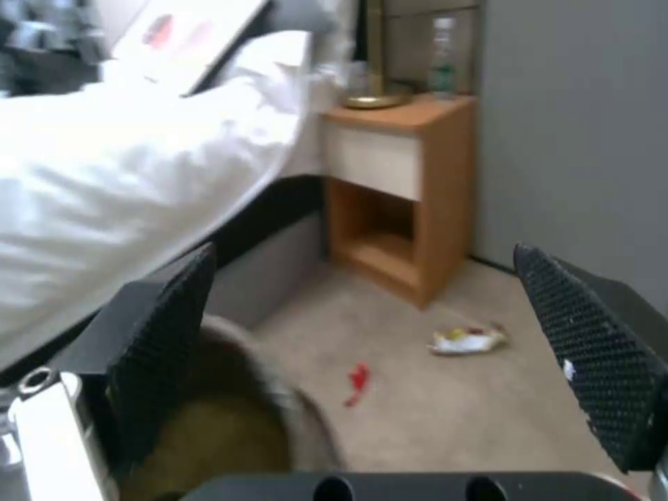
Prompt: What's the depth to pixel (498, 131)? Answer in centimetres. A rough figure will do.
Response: Roughly 98 cm.

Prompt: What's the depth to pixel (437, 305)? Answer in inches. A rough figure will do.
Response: Estimated at 41 in.

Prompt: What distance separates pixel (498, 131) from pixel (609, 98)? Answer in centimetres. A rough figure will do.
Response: Straight line: 26 cm.

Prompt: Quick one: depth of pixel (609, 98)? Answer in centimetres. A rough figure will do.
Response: 77 cm from the camera.

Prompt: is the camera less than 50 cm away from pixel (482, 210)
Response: no

